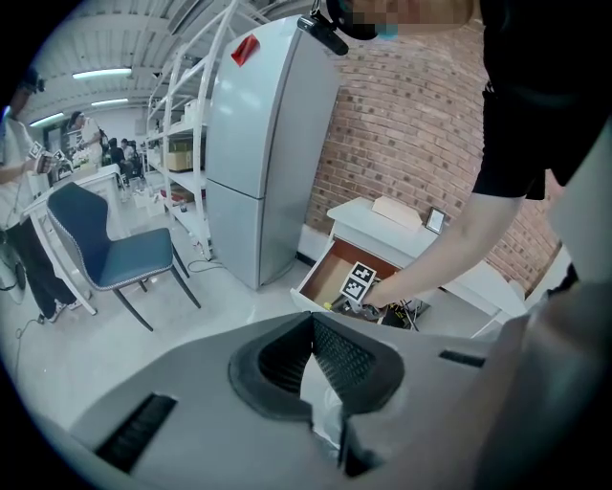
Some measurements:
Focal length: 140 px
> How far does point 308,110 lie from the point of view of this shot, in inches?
~22.7 in
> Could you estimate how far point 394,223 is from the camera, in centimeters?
~60.7 cm
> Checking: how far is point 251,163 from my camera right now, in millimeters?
~545 mm
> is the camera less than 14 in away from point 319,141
nope
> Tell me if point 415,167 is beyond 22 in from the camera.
yep
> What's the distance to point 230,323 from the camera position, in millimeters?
~742 mm
